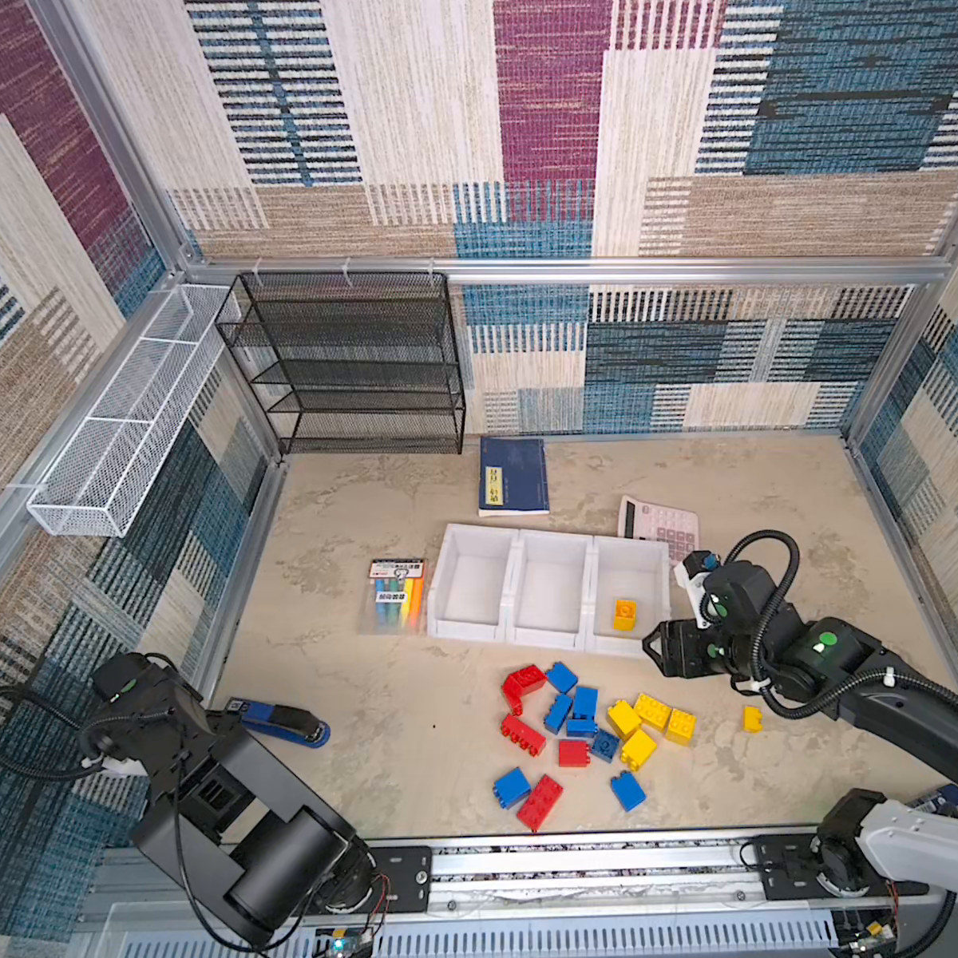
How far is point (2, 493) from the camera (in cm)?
63.7
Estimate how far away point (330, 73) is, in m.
0.75
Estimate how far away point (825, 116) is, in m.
0.81
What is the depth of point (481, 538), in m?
1.00
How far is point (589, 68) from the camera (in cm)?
75.4
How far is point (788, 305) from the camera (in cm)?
104.9
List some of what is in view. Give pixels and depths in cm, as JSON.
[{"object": "yellow studded lego", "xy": [651, 710], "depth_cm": 86.5}, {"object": "yellow lego", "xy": [639, 750], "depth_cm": 82.9}, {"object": "blue lego", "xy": [629, 792], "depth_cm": 81.3}, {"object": "black wire shelf rack", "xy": [338, 362], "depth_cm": 111.3}, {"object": "white wire mesh basket", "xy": [89, 486], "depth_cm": 71.2}, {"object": "red long lego", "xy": [533, 812], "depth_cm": 78.4}]
